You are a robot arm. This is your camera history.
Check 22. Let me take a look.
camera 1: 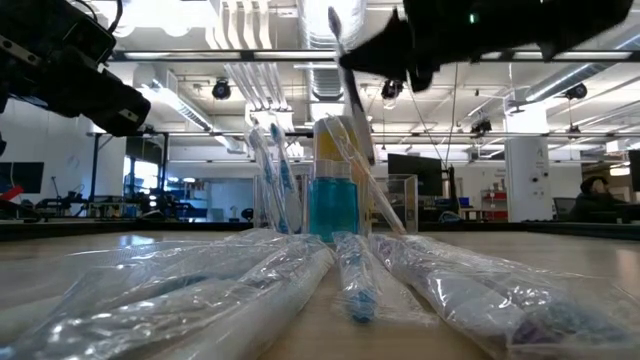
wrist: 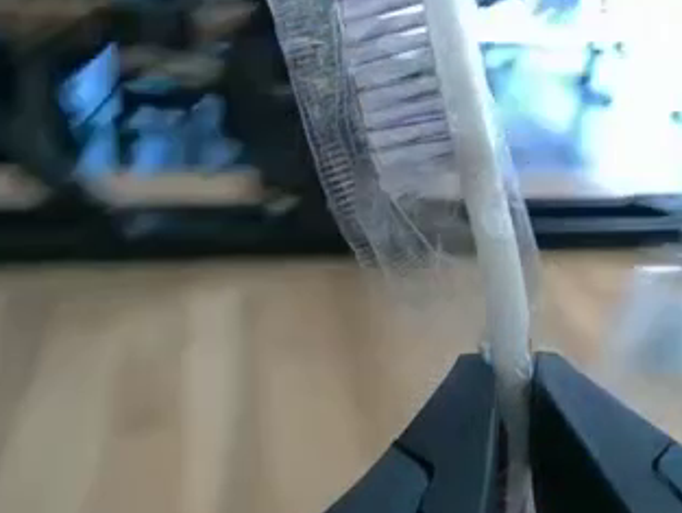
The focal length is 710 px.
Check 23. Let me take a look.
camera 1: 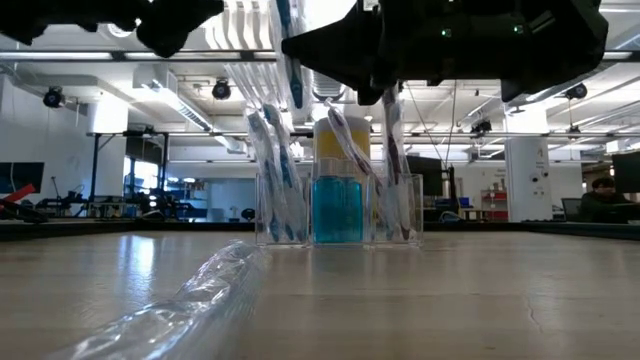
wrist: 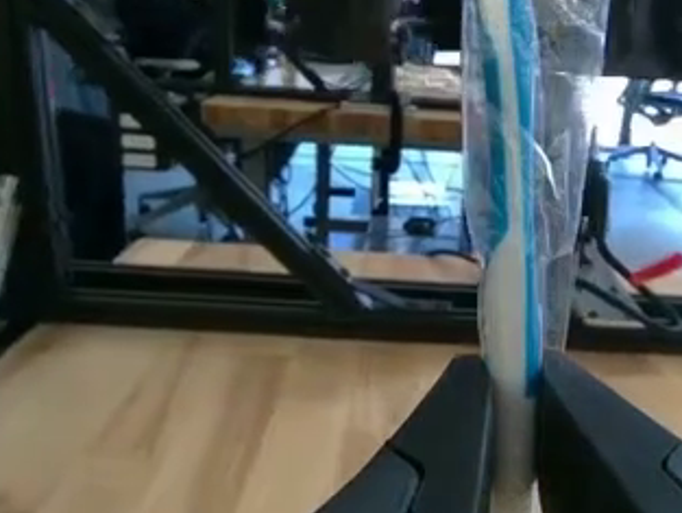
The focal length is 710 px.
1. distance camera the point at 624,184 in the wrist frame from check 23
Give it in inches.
~153.8 inches.
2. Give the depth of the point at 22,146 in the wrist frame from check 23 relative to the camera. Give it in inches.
~19.5 inches.
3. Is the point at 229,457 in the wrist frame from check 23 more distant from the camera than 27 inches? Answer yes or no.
No.
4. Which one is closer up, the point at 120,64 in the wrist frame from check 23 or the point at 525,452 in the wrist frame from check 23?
The point at 525,452 in the wrist frame from check 23.
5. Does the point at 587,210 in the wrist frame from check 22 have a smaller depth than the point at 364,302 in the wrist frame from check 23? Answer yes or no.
No.
